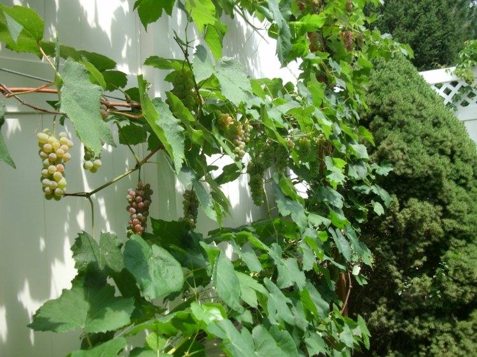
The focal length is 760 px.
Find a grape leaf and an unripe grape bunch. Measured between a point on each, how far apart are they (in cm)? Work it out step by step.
Grape leaf: at (84, 309), depth ≈ 131.1 cm
Unripe grape bunch: at (54, 162), depth ≈ 122.7 cm
Gap across the image ≈ 25.3 cm
Depth gap = 131.1 - 122.7 = 8.4 cm
Straight-line distance = sqrt(gap across the image^2 + depth gap^2) = sqrt(25.3^2 + 8.4^2) = 26.7 cm
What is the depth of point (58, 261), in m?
1.520
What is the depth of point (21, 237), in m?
1.434
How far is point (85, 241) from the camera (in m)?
1.405
